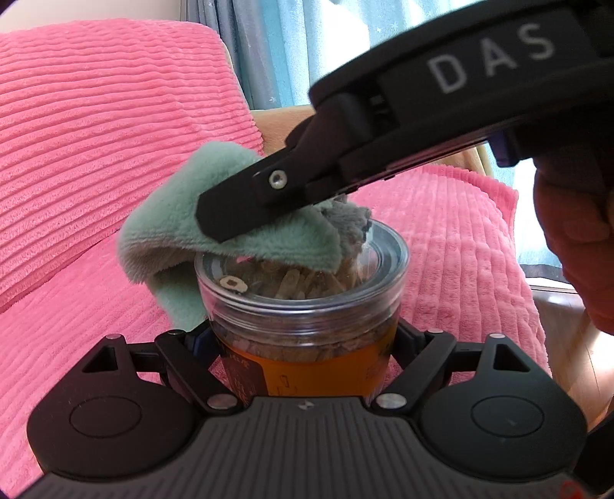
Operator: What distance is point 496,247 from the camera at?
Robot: 275 mm
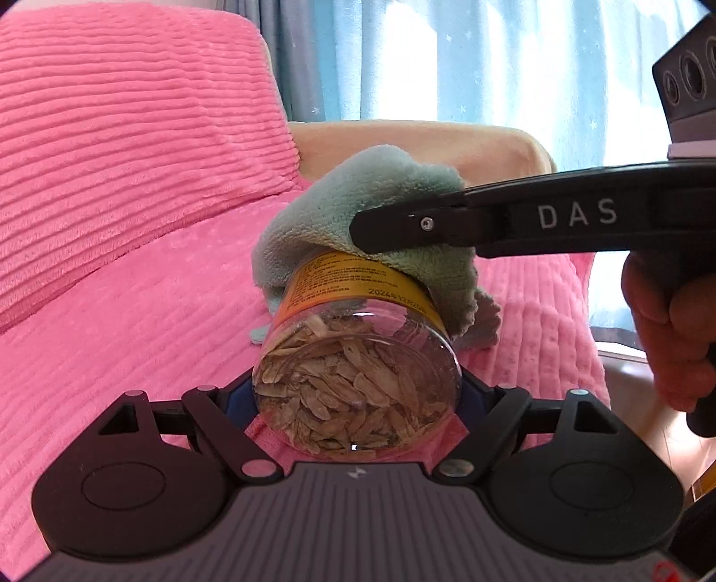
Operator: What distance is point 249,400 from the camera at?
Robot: 115 mm
